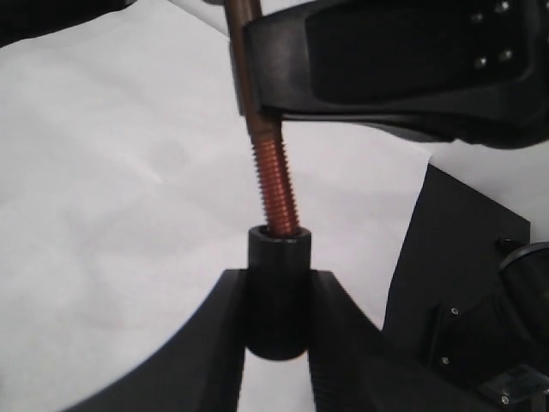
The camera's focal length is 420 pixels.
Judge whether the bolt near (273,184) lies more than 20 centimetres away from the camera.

No.

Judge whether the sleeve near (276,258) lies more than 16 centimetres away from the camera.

No.

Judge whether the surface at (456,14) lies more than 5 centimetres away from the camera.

Yes.

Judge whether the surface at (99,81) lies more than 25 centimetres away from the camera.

Yes.

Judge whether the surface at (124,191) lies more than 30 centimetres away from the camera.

Yes.

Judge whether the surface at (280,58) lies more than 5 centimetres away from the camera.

Yes.

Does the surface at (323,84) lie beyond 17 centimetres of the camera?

No.

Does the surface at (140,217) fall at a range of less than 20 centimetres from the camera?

No.

